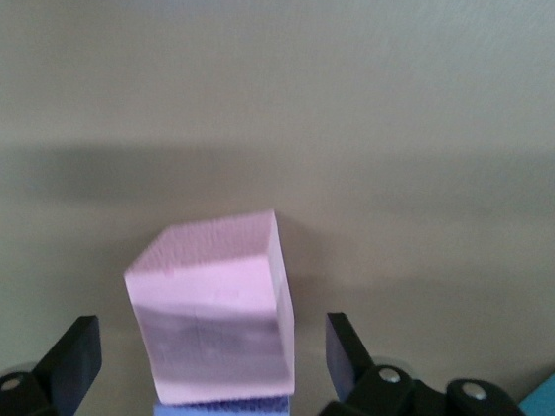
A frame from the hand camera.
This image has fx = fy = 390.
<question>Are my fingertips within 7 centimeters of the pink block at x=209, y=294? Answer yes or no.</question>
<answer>Yes.</answer>
